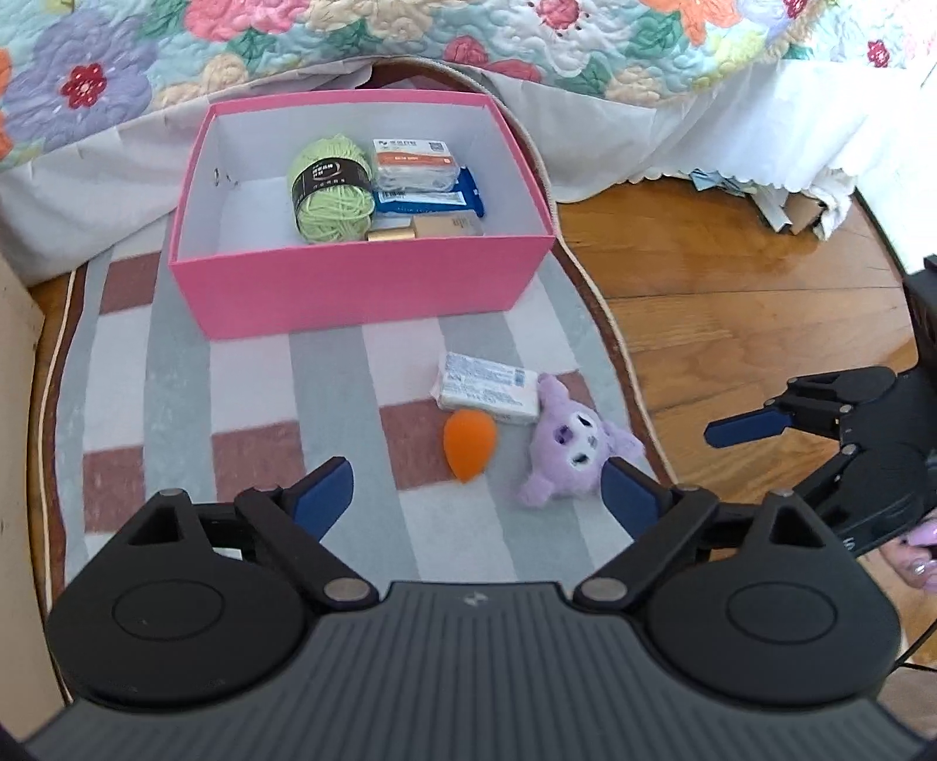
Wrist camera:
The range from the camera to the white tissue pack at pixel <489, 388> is 13 in.
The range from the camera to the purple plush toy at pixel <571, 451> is 12 in.
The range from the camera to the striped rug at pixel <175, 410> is 11 in.
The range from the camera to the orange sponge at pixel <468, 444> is 12 in.
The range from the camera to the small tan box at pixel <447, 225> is 15 in.
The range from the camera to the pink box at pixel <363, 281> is 12 in.
